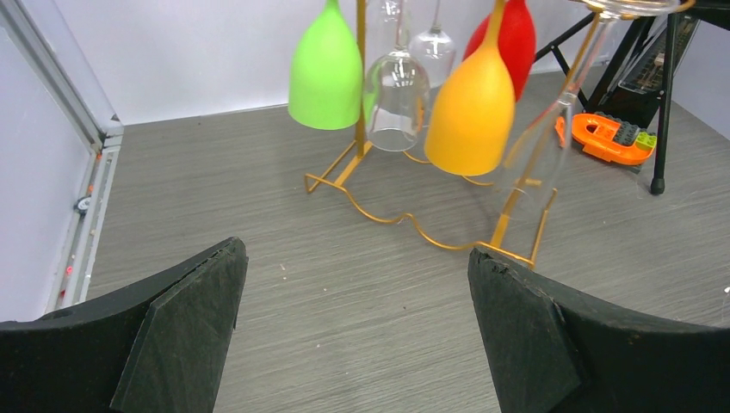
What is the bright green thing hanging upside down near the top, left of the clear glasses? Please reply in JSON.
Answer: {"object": "green wine glass"}
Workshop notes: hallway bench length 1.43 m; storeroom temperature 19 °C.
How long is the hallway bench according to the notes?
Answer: 1.43 m
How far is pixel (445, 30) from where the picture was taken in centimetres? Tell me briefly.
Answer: Pixel (445, 30) sits about 74.5 cm away.
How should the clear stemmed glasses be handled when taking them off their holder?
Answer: Hold each one gently and slide it out slowly so it doesn't knock against its neighbours.
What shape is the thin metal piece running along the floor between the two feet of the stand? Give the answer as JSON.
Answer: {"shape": "wavy"}
